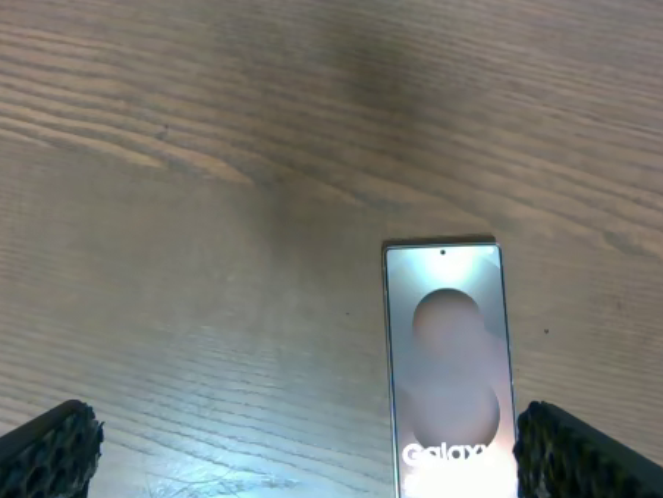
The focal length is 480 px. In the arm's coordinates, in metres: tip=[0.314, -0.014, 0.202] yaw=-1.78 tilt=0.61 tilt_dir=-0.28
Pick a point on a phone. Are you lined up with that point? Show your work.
Phone: pixel (443, 273)
Going straight down, the gripper lands at: (291, 366)
Error right in the image ≈ 0.096 m
Error up in the image ≈ 0.059 m
Image right, in the arm's axes = (cos(yaw), sin(yaw)) = (cos(-1.78), sin(-1.78)) = (-0.208, -0.978)
Image up, in the arm's axes = (-sin(yaw), cos(yaw)) = (0.978, -0.208)
Move = error right × image right + error up × image up = 0.096 × (-0.208, -0.978) + 0.059 × (0.978, -0.208) = (0.038, -0.106) m
New position = tip + move = (0.314, -0.014) + (0.038, -0.106) = (0.352, -0.120) m
Distance to move = √(0.038² + (-0.106)²) = 0.113 m
Lined up (within 0.02 m)? 0.113 ≥ 0.02, so no
